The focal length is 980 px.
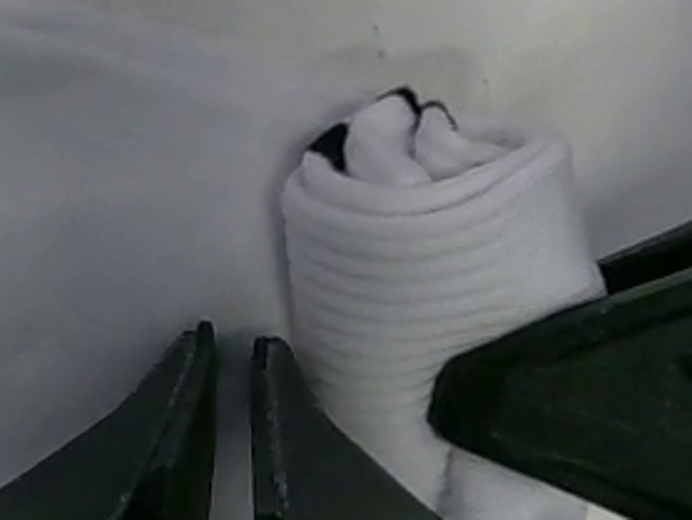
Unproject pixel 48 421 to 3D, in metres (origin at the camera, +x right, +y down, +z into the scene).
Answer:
(-0.044, 0.024, 0.142)

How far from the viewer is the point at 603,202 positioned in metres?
0.200

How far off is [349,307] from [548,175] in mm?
35

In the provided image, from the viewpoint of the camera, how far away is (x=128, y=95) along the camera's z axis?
5.48 inches

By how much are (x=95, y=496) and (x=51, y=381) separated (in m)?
0.061

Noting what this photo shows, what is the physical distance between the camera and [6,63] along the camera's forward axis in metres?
0.128

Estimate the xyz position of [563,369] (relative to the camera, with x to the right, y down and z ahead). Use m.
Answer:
(0.031, 0.016, 0.142)

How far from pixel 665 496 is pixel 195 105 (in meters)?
0.089

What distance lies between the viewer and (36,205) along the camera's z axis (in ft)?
0.441

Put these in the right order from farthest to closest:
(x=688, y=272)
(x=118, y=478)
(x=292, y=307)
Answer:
(x=292, y=307) → (x=688, y=272) → (x=118, y=478)

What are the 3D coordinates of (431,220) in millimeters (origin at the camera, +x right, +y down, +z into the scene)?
(12, -6, 138)

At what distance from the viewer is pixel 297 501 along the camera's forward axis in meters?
0.084

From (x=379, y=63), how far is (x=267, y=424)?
77 mm

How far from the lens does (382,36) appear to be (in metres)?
0.162

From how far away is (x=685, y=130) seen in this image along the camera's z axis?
21.0 centimetres

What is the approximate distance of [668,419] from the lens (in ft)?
0.463

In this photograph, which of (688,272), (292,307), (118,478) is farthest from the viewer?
(292,307)

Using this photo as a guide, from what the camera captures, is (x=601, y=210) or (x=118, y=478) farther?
(x=601, y=210)

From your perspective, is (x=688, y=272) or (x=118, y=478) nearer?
(x=118, y=478)

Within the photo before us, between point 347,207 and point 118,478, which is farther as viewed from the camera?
point 347,207

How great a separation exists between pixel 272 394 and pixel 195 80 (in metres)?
0.054

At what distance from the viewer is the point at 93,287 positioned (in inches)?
5.59

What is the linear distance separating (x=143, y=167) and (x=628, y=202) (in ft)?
0.353
